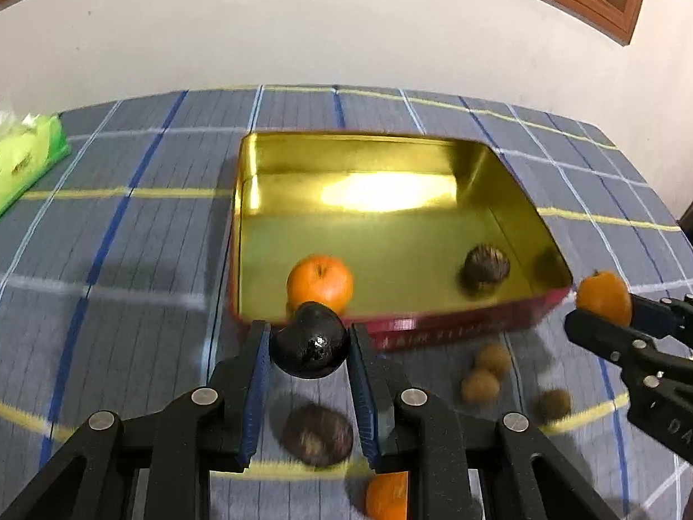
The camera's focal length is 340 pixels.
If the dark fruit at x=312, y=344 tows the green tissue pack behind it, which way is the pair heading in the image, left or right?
Right
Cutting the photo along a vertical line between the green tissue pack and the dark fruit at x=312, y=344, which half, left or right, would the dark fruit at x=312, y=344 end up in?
Right
